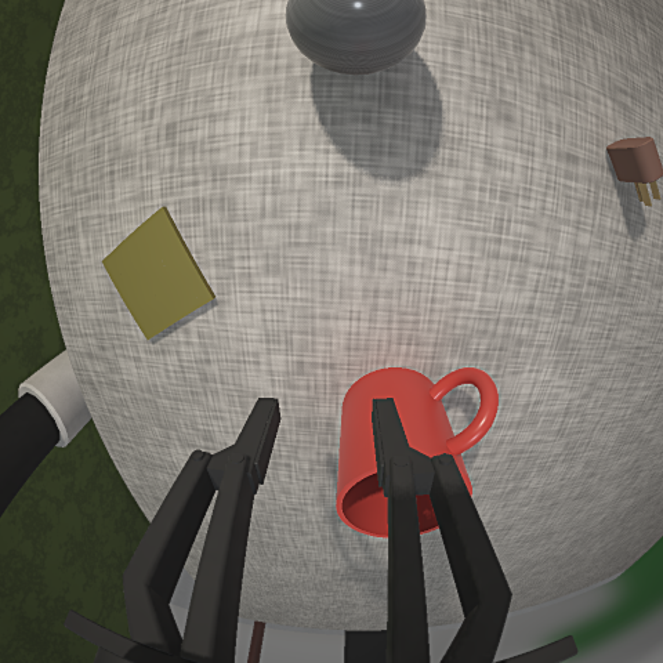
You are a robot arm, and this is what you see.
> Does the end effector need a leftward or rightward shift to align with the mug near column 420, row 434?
Right
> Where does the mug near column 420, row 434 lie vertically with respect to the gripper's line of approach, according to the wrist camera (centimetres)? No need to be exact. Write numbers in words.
Down: two centimetres
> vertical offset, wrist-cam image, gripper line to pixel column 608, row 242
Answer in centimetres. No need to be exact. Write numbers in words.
Up: eight centimetres
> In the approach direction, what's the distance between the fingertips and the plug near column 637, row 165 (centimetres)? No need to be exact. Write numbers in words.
Three centimetres
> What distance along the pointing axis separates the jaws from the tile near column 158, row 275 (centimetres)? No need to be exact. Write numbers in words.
Seven centimetres
